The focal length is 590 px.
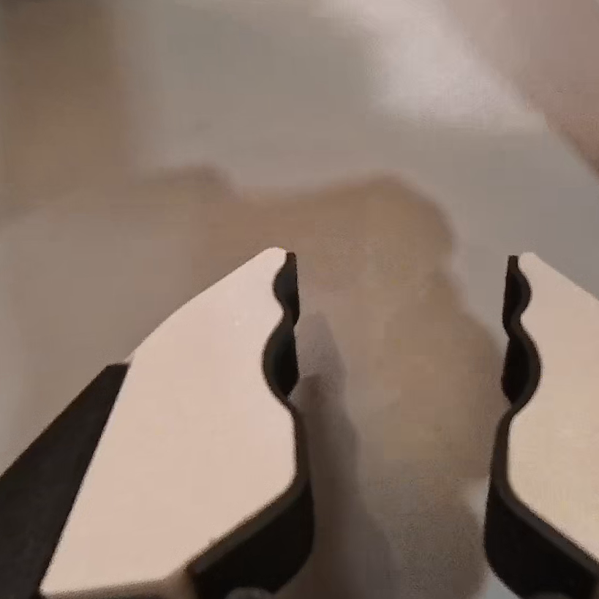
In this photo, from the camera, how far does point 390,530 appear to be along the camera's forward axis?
0.148m

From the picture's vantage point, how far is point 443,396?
0.513ft

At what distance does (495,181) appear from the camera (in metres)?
0.174

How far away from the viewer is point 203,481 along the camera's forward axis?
0.078 meters

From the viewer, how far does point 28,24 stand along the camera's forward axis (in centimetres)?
23.5

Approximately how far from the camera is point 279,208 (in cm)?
18.7
